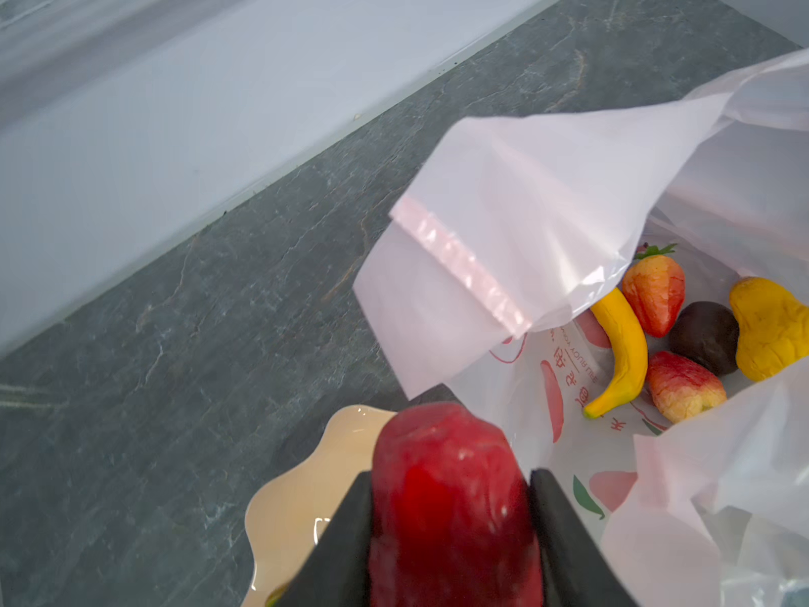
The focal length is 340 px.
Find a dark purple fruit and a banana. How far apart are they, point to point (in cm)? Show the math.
Dark purple fruit: pixel (703, 337), depth ≈ 30.0 cm
Banana: pixel (622, 352), depth ≈ 32.6 cm
Offset across the image ≈ 6.0 cm
Depth offset = 32.6 - 30.0 = 2.6 cm
Total distance = √(offset across the image² + depth offset²) = √(6.0² + 2.6²) = 6.5 cm
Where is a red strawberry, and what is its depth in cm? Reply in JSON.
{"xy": [449, 500], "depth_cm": 8.0}
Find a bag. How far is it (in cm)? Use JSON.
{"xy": [536, 210], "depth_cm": 8.4}
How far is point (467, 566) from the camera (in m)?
0.078
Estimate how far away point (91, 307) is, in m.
0.440
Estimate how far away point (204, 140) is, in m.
0.423
